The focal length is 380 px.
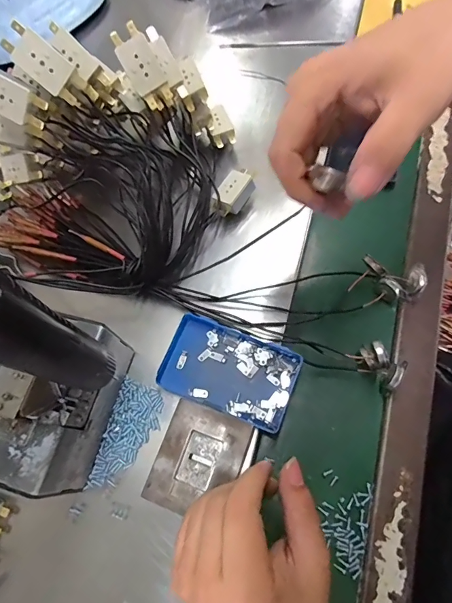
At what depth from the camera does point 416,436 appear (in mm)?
332

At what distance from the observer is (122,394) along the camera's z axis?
34.3 centimetres

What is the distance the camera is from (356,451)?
334 millimetres

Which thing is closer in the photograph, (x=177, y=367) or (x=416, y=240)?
(x=177, y=367)

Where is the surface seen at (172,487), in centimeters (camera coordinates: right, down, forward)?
(-4.1, 14.2, 29.1)

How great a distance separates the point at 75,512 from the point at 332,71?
359 mm

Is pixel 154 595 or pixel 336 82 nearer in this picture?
pixel 336 82

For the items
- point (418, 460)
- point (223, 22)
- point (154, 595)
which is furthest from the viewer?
point (223, 22)

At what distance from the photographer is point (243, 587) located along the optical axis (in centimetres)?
19.1

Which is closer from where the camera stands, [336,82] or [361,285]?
[336,82]

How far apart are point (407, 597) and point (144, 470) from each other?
8.85 inches

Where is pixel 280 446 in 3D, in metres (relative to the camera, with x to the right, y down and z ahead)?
(0.047, 0.127, 0.334)

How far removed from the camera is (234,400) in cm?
33.1

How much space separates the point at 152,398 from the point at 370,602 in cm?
23.2

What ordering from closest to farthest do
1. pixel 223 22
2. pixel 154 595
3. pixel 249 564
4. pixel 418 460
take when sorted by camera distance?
pixel 249 564 < pixel 154 595 < pixel 418 460 < pixel 223 22

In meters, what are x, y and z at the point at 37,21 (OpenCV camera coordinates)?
(-0.256, -0.378, 0.526)

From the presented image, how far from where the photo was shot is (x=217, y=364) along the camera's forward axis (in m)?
0.345

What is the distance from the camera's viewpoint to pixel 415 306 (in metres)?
0.372

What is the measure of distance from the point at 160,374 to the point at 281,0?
0.530 metres

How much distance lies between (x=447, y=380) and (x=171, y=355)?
1.049 ft

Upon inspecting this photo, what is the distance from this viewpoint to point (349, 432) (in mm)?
341

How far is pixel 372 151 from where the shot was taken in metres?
0.191

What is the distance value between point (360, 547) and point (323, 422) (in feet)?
0.323
